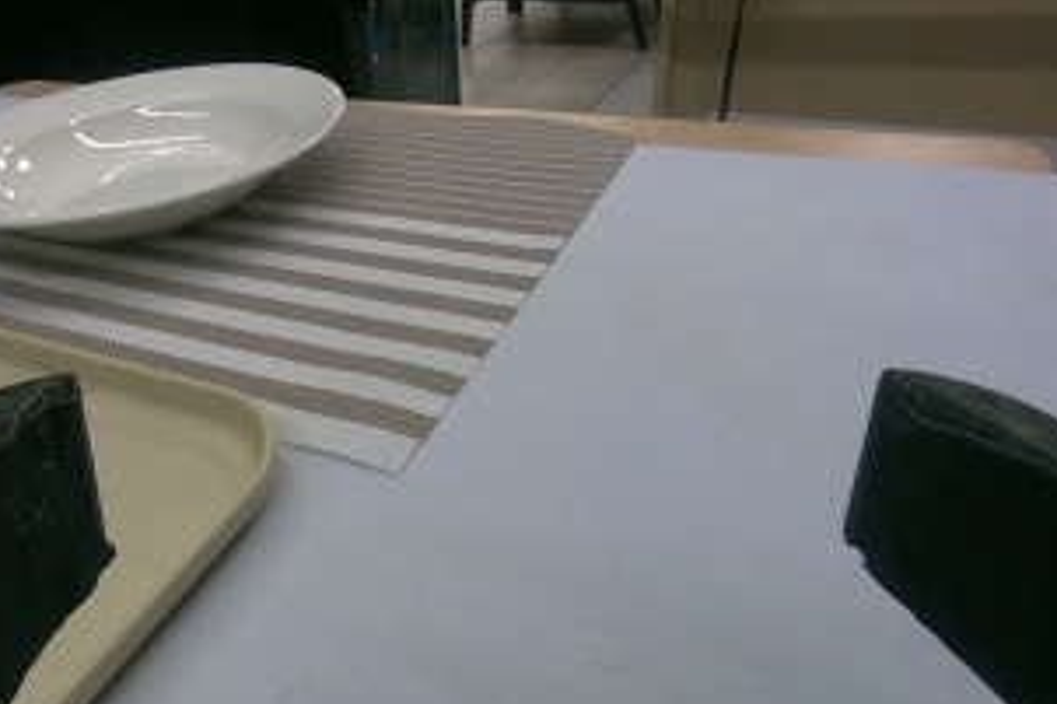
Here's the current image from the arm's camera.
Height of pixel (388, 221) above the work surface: 0 millimetres
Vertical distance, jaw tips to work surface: 72 millimetres
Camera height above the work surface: 148 millimetres
